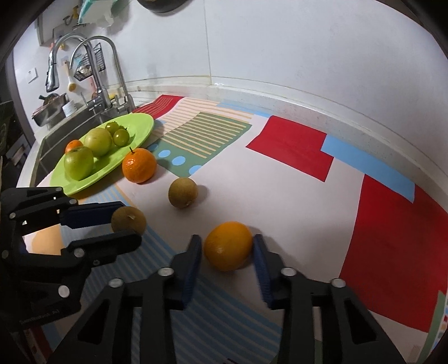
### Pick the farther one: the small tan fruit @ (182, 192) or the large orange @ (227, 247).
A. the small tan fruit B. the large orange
A.

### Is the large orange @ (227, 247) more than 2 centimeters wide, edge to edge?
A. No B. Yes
B.

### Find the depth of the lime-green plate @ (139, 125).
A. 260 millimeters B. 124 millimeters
A.

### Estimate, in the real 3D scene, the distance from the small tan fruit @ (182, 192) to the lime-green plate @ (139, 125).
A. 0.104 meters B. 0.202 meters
B.

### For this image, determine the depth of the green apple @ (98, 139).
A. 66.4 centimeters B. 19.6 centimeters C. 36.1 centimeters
B.

